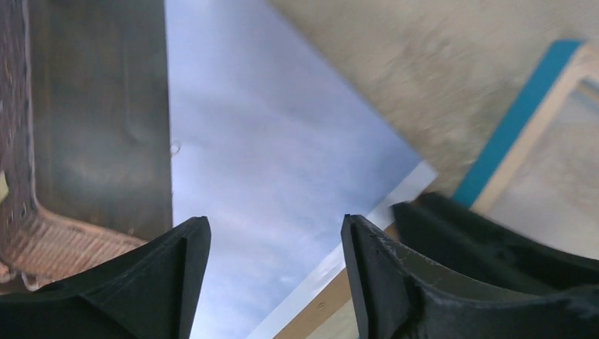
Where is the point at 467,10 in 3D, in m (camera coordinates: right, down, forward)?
(0.096, -0.092, 0.189)

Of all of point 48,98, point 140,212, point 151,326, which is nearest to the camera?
point 151,326

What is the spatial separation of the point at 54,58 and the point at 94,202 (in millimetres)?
78

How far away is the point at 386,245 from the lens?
105 mm

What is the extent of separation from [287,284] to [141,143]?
0.136 m

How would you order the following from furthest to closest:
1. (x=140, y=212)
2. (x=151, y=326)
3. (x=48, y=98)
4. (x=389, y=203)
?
1. (x=389, y=203)
2. (x=140, y=212)
3. (x=48, y=98)
4. (x=151, y=326)

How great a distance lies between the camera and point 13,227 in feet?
0.592

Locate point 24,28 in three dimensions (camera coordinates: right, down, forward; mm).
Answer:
(-127, -65, 147)

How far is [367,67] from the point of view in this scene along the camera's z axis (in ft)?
0.622

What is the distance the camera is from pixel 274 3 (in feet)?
0.550

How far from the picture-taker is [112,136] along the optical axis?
17.3 centimetres

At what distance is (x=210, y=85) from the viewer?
17.3 cm

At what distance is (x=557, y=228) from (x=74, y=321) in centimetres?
32.5

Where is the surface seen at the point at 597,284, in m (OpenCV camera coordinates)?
(0.146, 0.056, 0.163)

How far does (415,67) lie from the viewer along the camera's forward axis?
195 millimetres

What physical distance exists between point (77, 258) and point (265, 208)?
0.382 ft

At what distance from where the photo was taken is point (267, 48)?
17.2 cm

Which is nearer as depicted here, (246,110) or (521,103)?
(246,110)

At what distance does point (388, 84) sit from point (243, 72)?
85mm

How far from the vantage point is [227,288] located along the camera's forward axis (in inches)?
8.78

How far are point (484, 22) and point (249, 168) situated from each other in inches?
6.39

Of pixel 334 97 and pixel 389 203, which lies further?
pixel 389 203

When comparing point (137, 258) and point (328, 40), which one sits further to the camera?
point (328, 40)
